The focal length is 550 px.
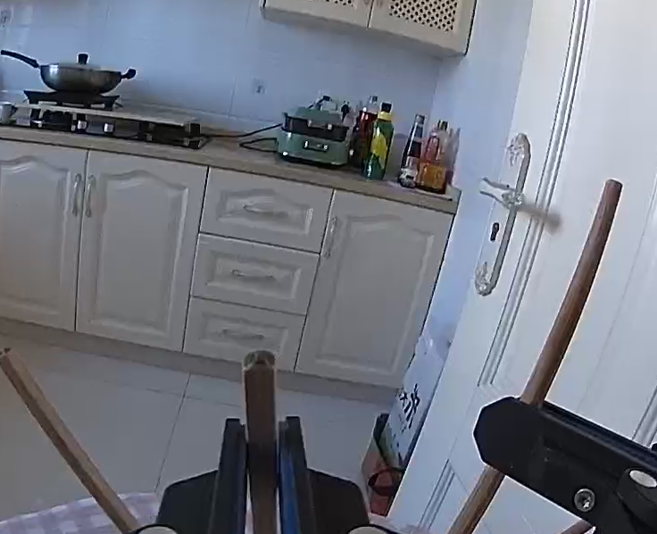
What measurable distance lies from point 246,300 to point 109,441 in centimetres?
65.7

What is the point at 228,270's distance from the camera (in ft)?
5.866

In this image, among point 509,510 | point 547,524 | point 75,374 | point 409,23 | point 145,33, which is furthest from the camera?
point 145,33

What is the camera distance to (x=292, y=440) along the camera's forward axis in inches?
4.28

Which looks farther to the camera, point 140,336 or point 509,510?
point 140,336

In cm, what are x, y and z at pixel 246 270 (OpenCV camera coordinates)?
(-26.6, 0.9, 179.2)

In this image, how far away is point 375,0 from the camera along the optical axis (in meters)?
1.801

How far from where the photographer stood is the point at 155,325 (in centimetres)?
183.7

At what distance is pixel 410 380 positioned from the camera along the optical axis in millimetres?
1400

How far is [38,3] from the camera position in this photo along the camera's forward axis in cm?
191.2

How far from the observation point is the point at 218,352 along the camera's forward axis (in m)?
1.882

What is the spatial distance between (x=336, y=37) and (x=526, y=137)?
1519 millimetres

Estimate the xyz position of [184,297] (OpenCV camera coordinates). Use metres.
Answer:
(-0.483, 0.101, 1.810)

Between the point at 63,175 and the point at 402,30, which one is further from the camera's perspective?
the point at 402,30

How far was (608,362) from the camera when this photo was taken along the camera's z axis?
21.89 inches

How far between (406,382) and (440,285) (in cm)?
48.1

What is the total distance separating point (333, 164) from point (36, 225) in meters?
1.046

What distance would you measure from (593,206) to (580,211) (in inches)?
0.98

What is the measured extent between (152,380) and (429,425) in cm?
113.5

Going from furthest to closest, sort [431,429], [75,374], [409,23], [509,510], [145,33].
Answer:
[145,33] → [409,23] → [75,374] → [431,429] → [509,510]

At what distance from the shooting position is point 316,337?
1887mm

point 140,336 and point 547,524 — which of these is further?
point 140,336

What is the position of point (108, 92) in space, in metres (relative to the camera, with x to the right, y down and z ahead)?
(-0.860, -0.711, 2.005)
